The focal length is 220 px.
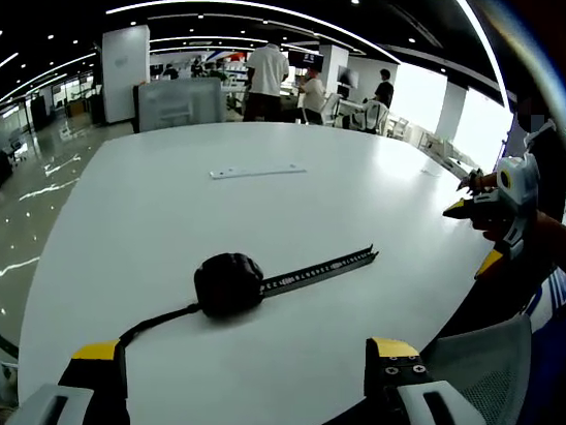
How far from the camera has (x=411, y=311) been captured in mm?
320

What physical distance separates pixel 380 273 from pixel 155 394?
41.5 cm

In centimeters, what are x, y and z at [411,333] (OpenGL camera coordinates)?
(22.6, -19.2, -28.4)

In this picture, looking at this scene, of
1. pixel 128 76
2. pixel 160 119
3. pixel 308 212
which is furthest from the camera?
pixel 128 76

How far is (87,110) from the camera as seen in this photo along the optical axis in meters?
3.421

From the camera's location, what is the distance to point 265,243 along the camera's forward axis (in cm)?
39.5

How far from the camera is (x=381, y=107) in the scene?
3.278 meters

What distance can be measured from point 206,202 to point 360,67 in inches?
268.78

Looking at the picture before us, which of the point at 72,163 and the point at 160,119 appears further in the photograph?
the point at 72,163

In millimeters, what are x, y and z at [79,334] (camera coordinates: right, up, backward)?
(-286, -167, -172)

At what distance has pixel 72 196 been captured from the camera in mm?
404

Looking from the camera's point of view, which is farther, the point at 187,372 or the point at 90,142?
the point at 90,142

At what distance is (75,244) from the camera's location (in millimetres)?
293

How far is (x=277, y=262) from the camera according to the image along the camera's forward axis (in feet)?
1.195

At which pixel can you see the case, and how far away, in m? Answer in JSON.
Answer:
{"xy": [230, 283], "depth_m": 0.241}

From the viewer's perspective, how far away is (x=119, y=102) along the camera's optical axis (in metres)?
3.767

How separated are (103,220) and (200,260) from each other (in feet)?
0.853

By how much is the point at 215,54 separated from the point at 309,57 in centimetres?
347.9
